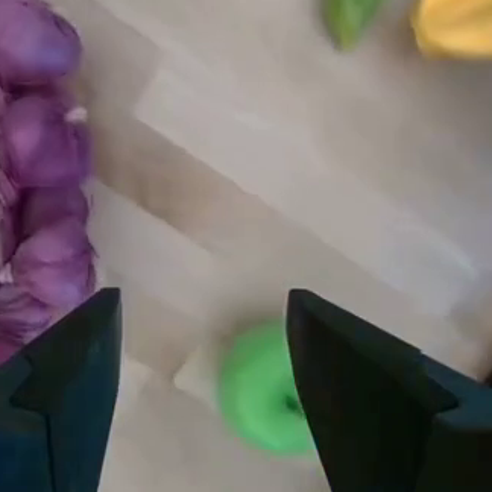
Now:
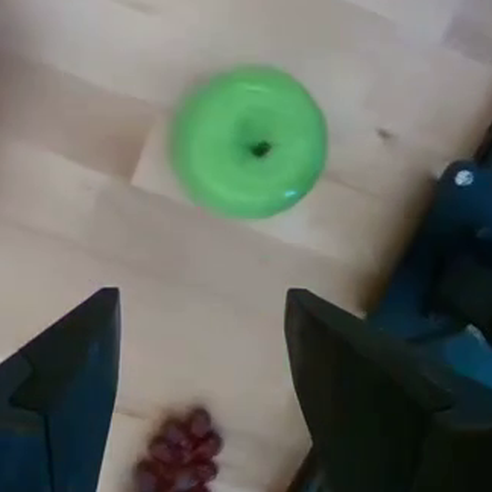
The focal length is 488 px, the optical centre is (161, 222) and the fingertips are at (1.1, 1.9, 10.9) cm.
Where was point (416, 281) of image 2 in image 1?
out of view
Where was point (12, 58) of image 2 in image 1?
[109, 275]
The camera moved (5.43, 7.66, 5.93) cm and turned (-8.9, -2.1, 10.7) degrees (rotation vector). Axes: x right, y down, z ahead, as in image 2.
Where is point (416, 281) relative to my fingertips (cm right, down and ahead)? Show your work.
Match in image 1: out of view, so can't triangulate
Depth ≈ 28.6 cm
Right of the camera ≈ 15.1 cm
Down from the camera ≈ 3.5 cm
Offset = (right, down, depth) − fingertips = (15.1, 3.5, 28.6) − (1.1, 1.9, 10.9) = (14.0, 1.6, 17.7) cm
If I closed now, would that point be between the fingertips? no
